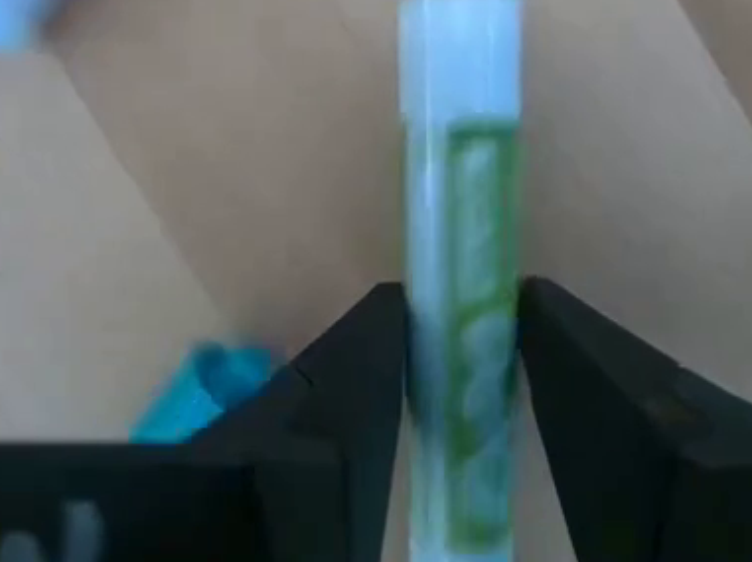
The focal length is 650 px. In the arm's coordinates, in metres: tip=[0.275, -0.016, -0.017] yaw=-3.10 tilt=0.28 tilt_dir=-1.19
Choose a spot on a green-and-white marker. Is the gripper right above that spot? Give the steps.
Green-and-white marker: at (460, 255)
Going straight down, the gripper lands at: (471, 324)
Gap right in the image ≈ -0.001 m
Gap up in the image ≈ 0.015 m
Image right, in the arm's axes = (cos(yaw), sin(yaw)) = (cos(-3.10), sin(-3.10)) = (-0.999, -0.042)
Image up, in the arm's axes = (-sin(yaw), cos(yaw)) = (0.042, -0.999)
Move = gap right × image right + gap up × image up = -0.001 × (-0.999, -0.042) + 0.015 × (0.042, -0.999) = (0.002, -0.015) m
Goal = tip + move = (0.275, -0.016) + (0.002, -0.015) = (0.277, -0.031) m
Length of the move = √(0.002² + (-0.015)²) = 0.015 m
Lined up (within 0.02 m)? 0.015 < 0.02, so yes
